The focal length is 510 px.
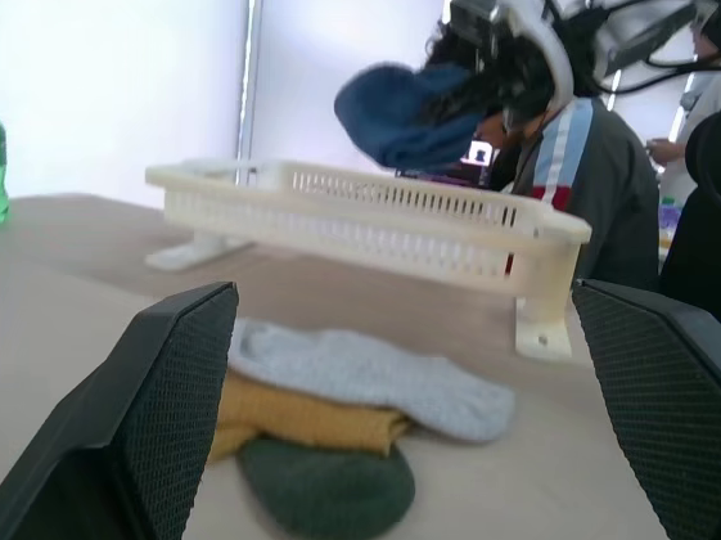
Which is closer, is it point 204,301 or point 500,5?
point 204,301

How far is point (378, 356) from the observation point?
0.332 meters

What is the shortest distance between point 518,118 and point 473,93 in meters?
0.044

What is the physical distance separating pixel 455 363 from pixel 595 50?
242 mm

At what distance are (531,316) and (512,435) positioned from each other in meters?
0.194

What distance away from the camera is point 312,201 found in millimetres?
407

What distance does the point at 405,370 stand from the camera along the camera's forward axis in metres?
0.330

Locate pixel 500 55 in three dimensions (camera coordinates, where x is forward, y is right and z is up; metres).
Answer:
(0.344, 0.098, 0.150)

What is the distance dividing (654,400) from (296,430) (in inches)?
7.57

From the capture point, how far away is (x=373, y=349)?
33.8 centimetres

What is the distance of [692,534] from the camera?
2.66 inches

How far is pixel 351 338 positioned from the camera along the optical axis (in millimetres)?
340

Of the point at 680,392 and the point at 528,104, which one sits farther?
the point at 528,104

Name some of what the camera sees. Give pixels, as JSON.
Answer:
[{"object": "person", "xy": [591, 166]}]

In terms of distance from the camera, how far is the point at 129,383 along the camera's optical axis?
64 mm

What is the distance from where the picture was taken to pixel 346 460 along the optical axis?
0.237m

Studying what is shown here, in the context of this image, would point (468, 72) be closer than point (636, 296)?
No

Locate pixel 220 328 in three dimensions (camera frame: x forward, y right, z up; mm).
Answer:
(94, -26, -11)
